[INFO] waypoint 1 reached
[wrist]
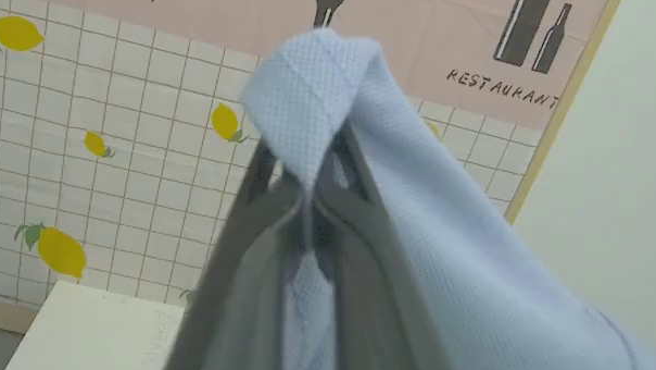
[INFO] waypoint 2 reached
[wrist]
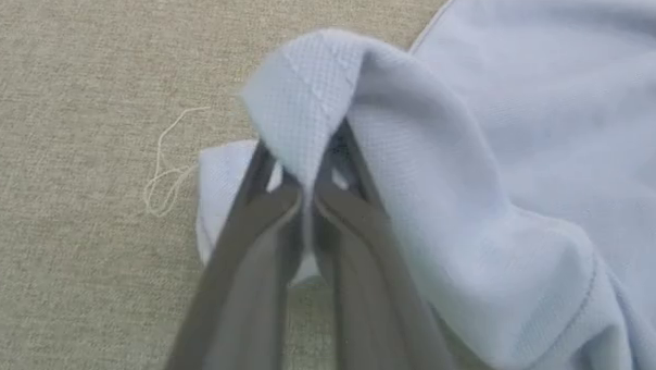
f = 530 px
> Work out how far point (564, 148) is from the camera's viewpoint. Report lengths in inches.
8.7 inches
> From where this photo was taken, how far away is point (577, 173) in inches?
8.5 inches
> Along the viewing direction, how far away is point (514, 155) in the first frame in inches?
33.5 inches
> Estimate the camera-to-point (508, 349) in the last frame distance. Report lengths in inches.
6.0 inches
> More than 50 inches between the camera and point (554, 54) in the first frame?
no
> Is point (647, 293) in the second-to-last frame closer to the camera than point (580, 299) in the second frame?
no
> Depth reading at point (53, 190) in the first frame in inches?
32.2 inches
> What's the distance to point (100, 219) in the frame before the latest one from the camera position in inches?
33.6 inches
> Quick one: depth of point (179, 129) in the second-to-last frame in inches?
30.7 inches
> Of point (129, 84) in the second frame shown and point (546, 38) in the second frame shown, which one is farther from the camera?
point (546, 38) in the second frame shown
